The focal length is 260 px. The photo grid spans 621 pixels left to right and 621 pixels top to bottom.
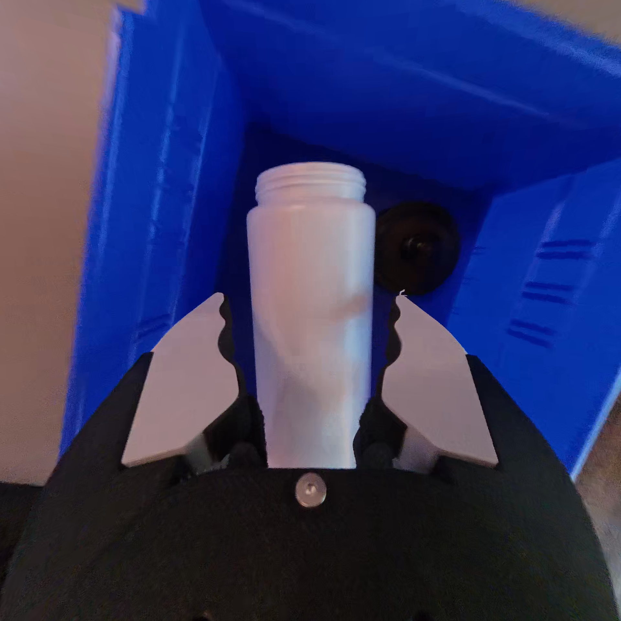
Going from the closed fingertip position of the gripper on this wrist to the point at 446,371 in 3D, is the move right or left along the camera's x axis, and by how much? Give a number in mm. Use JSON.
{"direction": "right", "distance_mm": 45}

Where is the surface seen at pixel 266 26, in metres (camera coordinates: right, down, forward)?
(-0.017, -0.114, 0.105)

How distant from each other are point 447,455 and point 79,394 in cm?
12.7

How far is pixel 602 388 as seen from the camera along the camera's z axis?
112 millimetres

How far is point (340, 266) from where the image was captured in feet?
0.387

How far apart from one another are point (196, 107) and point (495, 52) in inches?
4.73

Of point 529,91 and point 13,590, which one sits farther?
point 529,91

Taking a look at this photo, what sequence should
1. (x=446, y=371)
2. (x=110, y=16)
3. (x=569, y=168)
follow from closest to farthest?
(x=446, y=371)
(x=569, y=168)
(x=110, y=16)

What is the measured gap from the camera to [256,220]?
121mm

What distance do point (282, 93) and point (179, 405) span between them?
0.160m

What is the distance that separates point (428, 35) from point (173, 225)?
5.00 inches

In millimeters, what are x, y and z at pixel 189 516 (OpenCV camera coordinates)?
(-22, 37, 46)

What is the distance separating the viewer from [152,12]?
8.4 cm

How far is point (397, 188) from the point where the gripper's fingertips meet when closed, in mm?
111

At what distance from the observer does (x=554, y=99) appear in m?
0.105

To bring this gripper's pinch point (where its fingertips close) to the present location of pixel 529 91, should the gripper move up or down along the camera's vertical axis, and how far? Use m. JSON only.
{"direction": "up", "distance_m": 0.079}

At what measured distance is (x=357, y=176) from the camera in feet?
0.393

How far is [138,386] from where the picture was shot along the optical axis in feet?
0.246

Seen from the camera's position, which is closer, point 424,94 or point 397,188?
point 424,94

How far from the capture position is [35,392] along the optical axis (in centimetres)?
20.0

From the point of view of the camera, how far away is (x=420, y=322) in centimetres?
10.4

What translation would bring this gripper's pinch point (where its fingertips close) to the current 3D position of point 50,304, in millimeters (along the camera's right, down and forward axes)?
(-187, 4, 45)

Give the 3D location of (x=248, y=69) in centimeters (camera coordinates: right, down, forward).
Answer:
(-3.1, -12.0, 12.9)

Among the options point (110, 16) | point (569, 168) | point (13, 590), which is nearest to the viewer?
point (13, 590)

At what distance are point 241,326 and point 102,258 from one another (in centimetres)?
11.3

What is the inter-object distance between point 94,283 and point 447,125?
0.175m

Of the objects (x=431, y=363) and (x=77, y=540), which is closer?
(x=77, y=540)
